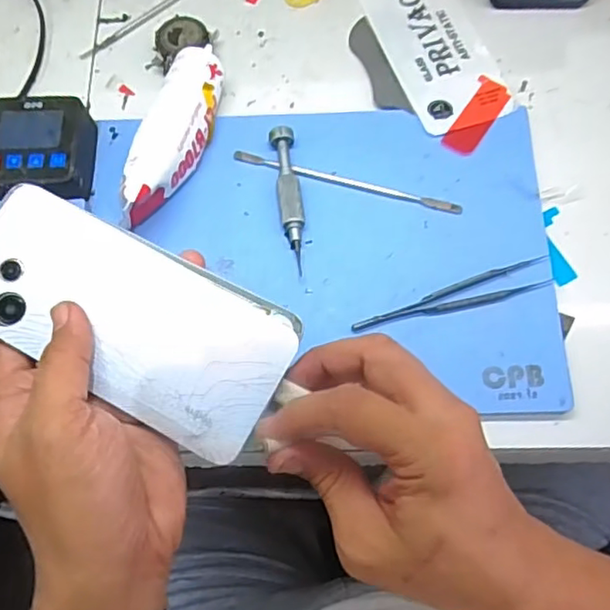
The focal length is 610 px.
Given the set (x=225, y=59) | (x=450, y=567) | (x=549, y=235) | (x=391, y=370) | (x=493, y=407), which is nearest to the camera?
(x=450, y=567)

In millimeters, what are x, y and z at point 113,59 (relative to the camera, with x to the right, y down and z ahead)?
(-148, -190, 471)

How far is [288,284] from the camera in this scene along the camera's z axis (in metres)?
0.398

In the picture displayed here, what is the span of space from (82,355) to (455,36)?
368mm

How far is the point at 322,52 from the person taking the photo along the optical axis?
469 millimetres

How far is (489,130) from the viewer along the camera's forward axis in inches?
16.96

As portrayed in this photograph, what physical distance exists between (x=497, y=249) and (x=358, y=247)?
0.297 feet

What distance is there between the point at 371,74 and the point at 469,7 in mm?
101

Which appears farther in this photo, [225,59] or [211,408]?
[225,59]

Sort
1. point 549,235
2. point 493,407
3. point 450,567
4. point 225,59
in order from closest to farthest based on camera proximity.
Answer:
point 450,567 → point 493,407 → point 549,235 → point 225,59

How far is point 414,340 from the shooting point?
0.382 m

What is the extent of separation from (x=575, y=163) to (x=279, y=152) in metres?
0.209

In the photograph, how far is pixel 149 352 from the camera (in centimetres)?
29.0

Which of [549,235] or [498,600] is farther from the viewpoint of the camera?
[549,235]

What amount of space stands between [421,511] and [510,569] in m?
0.049

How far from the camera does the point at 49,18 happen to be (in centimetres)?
48.2

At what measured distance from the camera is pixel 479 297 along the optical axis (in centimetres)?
38.6

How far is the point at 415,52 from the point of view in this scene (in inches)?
18.12

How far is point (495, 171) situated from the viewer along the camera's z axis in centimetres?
42.0

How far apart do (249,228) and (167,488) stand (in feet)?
0.639

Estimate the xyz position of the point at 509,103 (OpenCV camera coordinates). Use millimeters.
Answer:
(148, -146, 439)

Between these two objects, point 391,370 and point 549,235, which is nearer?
point 391,370

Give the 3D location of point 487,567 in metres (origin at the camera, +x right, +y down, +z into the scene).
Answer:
(0.076, 0.109, 0.251)
